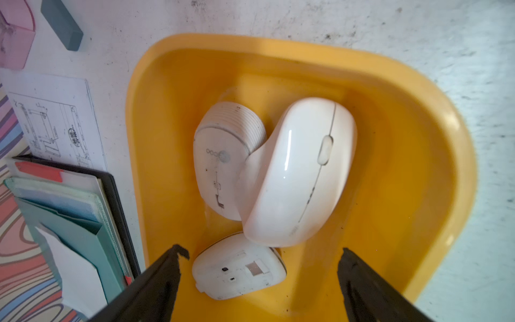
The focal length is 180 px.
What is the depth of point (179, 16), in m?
0.143
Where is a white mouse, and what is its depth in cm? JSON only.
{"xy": [292, 178], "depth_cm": 9.6}
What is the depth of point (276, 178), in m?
0.096
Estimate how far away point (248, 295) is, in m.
0.201
